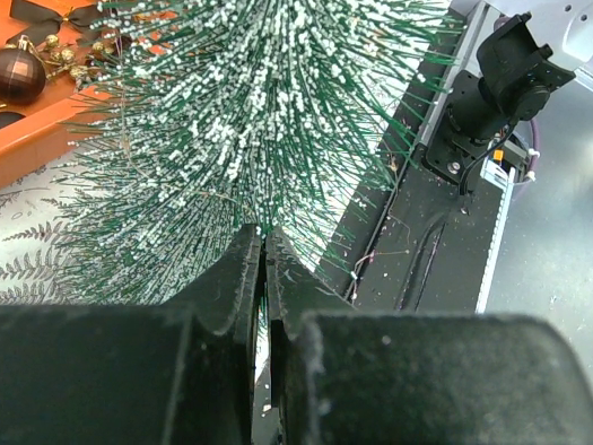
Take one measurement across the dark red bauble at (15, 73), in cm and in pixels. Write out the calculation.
Real size ≈ 4.7 cm
Opposite edges: (15, 49), (15, 103)
Size in pixels = 103 − 49 = 54 px
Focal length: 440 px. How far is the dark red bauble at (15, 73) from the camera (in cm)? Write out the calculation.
Distance = focal length × real size / size in pixels = 440 × 4.7 / 54 = 38.3 cm
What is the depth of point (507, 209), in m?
0.52
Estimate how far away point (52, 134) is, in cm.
33.0
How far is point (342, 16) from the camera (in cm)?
11.6
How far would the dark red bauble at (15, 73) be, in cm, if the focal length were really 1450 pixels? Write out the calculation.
Distance = focal length × real size / size in pixels = 1450 × 4.7 / 54 = 126.2 cm
